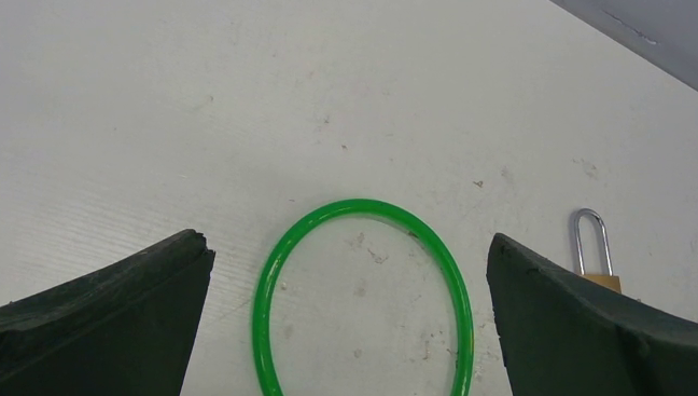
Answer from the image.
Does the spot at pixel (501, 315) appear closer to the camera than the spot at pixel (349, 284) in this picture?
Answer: yes
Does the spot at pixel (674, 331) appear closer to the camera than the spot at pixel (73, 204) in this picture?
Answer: yes
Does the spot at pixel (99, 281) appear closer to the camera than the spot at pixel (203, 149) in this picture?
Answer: yes
